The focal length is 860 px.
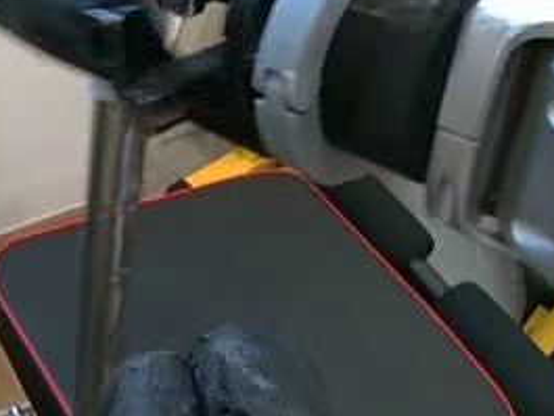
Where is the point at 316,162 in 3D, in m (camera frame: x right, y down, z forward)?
(0.008, -0.010, 0.195)

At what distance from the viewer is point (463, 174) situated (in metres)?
0.17

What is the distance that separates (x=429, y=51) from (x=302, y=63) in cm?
2.5

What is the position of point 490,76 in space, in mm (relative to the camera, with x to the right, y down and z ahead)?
(38, -23, 161)

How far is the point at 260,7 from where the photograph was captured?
18.1 centimetres

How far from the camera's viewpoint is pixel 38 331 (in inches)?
19.82

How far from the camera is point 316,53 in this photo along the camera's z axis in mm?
177

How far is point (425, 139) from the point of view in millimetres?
174

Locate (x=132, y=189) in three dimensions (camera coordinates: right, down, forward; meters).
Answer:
(-0.037, -0.005, 0.217)

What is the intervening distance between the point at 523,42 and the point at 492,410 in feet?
1.59

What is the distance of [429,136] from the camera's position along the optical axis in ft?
0.57

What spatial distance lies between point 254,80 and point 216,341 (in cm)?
10.6

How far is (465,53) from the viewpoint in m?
0.16

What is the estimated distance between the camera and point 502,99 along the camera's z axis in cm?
16.4

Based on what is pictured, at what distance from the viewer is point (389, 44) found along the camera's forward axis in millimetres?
171
